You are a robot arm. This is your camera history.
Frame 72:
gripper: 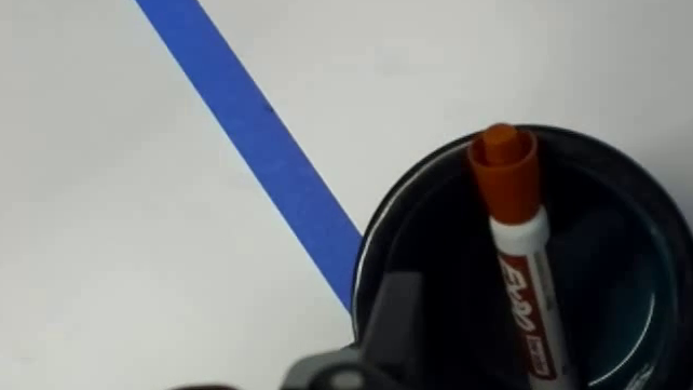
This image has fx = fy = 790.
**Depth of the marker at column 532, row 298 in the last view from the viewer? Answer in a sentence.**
I'd say 23.9 centimeters.

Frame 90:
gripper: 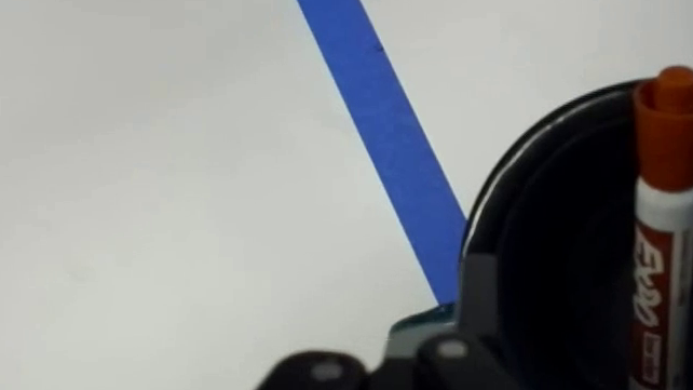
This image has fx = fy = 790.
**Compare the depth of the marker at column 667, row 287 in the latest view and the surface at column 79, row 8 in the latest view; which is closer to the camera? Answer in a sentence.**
That's the marker at column 667, row 287 in the latest view.

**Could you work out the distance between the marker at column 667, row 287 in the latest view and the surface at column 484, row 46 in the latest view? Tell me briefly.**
Straight line: 13.6 centimeters.

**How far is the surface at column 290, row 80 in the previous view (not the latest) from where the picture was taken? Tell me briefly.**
Approximately 35.3 centimeters.

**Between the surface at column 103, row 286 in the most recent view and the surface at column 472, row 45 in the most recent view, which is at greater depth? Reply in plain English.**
Farther: the surface at column 103, row 286 in the most recent view

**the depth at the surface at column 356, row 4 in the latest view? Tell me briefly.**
Estimated at 32.6 centimeters.

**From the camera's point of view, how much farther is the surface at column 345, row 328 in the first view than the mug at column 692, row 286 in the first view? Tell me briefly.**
by 13.5 centimeters

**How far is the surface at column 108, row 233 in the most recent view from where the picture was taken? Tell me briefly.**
Roughly 35.8 centimeters.

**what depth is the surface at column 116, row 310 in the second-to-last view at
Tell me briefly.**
Depth: 37.7 centimeters.

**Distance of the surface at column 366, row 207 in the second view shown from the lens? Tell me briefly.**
Depth: 31.3 centimeters.

